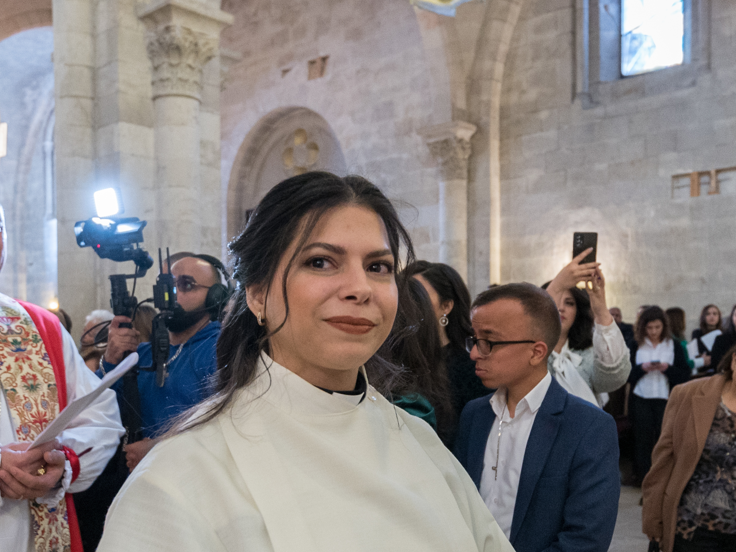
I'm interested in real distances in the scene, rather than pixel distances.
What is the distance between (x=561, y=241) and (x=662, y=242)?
4.83 feet

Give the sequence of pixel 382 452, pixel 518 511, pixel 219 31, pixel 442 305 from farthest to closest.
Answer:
pixel 219 31 > pixel 442 305 > pixel 518 511 > pixel 382 452

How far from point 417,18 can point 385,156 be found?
2.27 m

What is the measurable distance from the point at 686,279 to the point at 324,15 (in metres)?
8.26

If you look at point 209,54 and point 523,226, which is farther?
point 523,226

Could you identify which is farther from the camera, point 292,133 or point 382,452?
point 292,133

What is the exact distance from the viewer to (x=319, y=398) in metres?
1.15

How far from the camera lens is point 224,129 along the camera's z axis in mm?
17387

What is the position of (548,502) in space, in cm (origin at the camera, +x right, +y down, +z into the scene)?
(45, 58, 211)

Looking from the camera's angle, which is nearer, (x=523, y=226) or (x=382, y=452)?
(x=382, y=452)

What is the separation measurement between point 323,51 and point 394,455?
15.2 metres

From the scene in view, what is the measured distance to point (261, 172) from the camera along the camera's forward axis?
17376 millimetres

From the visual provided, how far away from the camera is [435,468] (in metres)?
1.31

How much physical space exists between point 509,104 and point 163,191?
7371mm

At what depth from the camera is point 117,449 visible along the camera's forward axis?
2.43m

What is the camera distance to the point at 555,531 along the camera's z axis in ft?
6.94

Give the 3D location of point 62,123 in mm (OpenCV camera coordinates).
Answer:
(-2908, -1427, 7816)

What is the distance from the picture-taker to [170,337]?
122 inches

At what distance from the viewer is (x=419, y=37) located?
46.6 feet

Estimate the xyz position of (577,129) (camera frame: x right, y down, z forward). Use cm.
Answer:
(301, -209, 1260)

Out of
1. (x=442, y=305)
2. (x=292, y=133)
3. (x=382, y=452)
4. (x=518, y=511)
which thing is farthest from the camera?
(x=292, y=133)

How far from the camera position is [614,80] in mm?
12351

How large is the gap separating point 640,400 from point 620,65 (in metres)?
6.61
